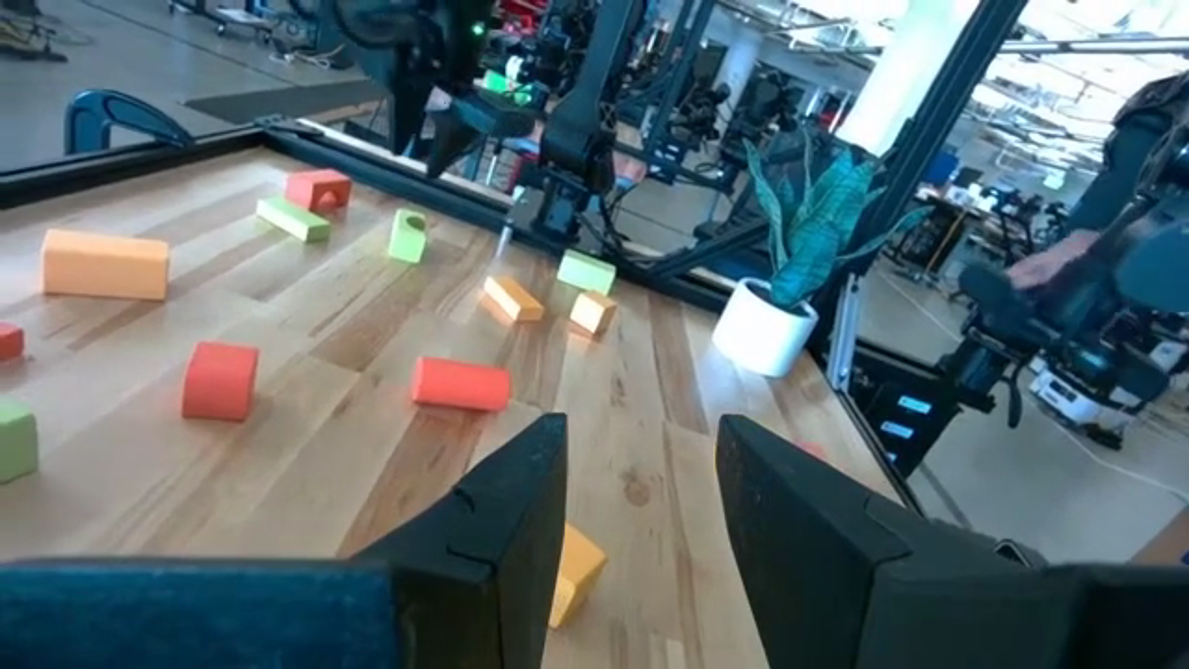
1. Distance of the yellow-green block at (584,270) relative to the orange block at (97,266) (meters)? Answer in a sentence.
The distance from the orange block at (97,266) to the yellow-green block at (584,270) is 0.436 m.
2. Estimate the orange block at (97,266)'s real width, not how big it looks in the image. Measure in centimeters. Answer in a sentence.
Side to side, the width of the orange block at (97,266) is about 3.8 cm.
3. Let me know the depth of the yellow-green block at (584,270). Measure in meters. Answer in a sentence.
Along the camera's viewing axis, the yellow-green block at (584,270) is 0.688 m out.
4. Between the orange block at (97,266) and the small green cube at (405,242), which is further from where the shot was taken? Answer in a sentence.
Of the small green cube at (405,242) and the orange block at (97,266), the camera is farther from the small green cube.
